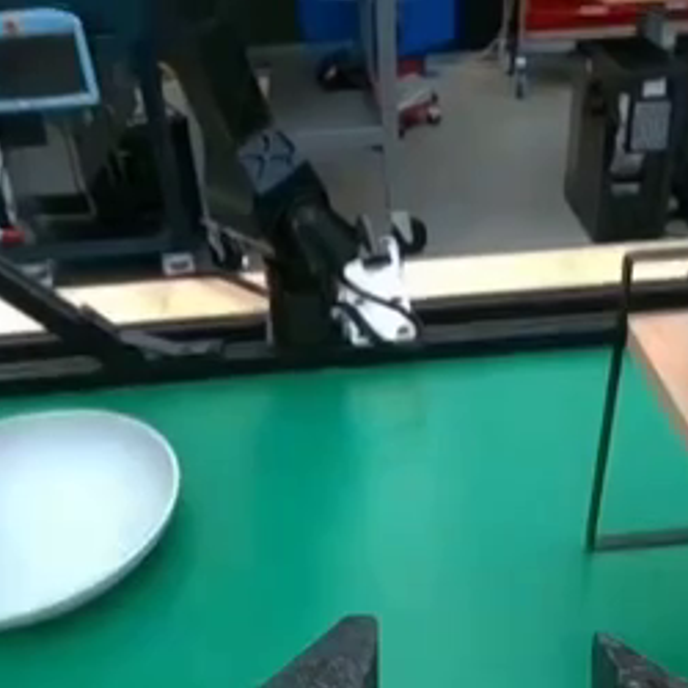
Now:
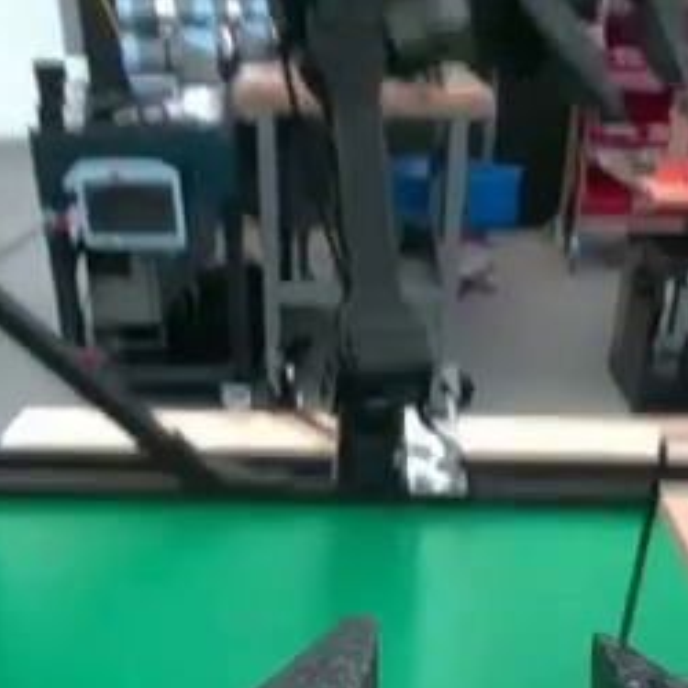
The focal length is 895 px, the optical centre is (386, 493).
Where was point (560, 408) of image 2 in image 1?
[517, 244]
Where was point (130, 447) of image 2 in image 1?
[40, 331]
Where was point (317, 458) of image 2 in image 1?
[250, 322]
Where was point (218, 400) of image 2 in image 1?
[160, 271]
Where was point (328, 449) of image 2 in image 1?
[262, 312]
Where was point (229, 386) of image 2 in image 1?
[169, 255]
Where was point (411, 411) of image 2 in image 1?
[349, 263]
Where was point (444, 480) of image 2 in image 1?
[391, 333]
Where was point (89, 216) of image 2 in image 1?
out of view
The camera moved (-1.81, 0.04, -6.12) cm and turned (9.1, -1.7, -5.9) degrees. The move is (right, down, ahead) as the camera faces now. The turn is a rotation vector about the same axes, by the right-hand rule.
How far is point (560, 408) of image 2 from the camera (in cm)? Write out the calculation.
Same point in image 1: (517, 244)
Lens distortion: small
Corrected for the turn = (517, 244) rotated by (-9.1, 1.7, 5.9) degrees = (557, 406)
Disparity in x = 557 - 560 = -3 px, too small to triangulate
Depth ≈ 276.7 cm
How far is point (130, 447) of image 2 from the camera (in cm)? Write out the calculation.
Same point in image 1: (40, 331)
Lens distortion: small
Corrected for the turn = (40, 331) rotated by (-9.1, 1.7, 5.9) degrees = (87, 443)
Disparity in x = 87 - 130 = -43 px
Pixels from centre = 87 - 386 = -299 px
Depth = (focal length * move right - pixels from centre * move ahead) / disparity = (895 * (-1.81) - (-299) * (-6.12)) / (-43) = (-1619.95 - 1829.88) / (-43) = -3449.83 / (-43) = 80.2 cm
